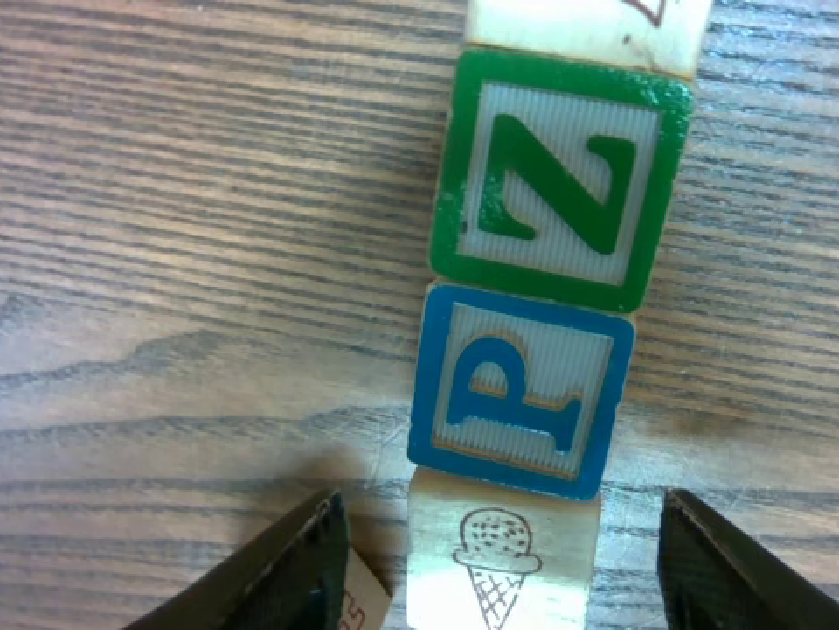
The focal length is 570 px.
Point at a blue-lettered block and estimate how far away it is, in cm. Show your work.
Position in the image: (523, 366)
Edges: (416, 371), (613, 411)
Size in the image = sqrt((613 - 416)^2 + (411 - 371)^2) = 201 px
Physical size ≈ 2.9 cm
Distance = focal length * physical size / size in the image = 570 * 2.9 / 201 = 8.2 cm
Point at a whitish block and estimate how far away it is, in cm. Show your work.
Position in the image: (499, 541)
Edges: (409, 548), (595, 548)
Size in the image = 595 - 409 = 186 px
Physical size ≈ 3.1 cm
Distance = focal length * physical size / size in the image = 570 * 3.1 / 186 = 9.5 cm
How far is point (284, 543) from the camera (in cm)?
7.2
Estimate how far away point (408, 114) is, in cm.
10.3
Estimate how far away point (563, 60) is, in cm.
6.9
